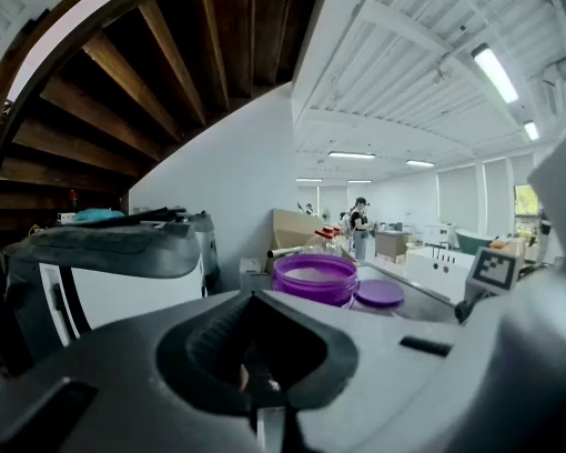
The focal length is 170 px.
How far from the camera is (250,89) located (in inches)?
47.63

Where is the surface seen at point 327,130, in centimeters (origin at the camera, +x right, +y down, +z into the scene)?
(89.8, -177.3, 284.8)

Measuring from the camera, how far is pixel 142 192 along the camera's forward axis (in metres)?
1.27

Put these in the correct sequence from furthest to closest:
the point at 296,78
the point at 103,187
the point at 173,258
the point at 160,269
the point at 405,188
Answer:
1. the point at 405,188
2. the point at 296,78
3. the point at 103,187
4. the point at 173,258
5. the point at 160,269

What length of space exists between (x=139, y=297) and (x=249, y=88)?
66.14 inches

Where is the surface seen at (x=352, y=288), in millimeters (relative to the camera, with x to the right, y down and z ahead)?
(120, 106, 280)

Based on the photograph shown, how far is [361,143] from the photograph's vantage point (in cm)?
348.7

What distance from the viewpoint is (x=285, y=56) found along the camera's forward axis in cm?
109.9

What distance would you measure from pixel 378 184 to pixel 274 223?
18.299ft

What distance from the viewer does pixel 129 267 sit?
10.16 inches

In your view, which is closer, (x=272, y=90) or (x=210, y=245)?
(x=210, y=245)

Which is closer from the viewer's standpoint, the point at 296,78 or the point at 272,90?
the point at 296,78

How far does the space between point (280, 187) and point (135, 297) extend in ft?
4.90

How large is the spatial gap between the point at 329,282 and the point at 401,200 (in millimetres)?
6216

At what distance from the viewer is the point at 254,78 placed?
3.995 ft

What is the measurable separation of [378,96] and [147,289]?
292.2 cm

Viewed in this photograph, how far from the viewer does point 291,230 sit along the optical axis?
1.51 meters

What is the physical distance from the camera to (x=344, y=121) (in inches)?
90.47

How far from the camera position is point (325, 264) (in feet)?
1.33

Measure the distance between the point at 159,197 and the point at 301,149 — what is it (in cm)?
336.5

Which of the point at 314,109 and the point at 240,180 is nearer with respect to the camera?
the point at 240,180

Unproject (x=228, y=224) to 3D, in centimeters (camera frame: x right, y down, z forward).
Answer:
(-51.9, -1.0, 152.7)

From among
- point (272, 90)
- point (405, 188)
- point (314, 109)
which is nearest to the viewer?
point (272, 90)
